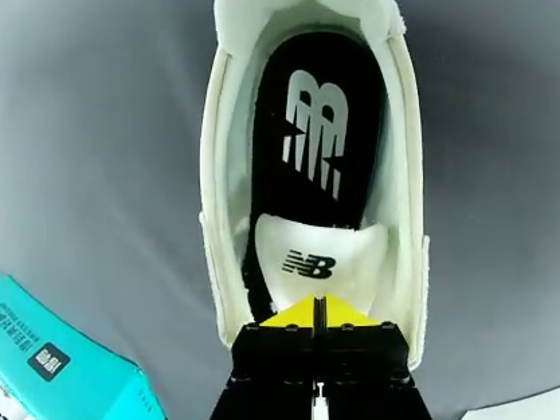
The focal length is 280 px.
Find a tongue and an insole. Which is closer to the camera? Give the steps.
Tongue: at (306, 260), depth ≈ 10.5 cm
Insole: at (321, 93), depth ≈ 12.6 cm
Compare the depths: 10.5 < 12.6
Closer to the camera: tongue
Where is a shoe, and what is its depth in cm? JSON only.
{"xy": [310, 168], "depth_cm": 13.4}
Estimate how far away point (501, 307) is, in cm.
19.0
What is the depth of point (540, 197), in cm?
16.8
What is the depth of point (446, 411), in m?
0.225
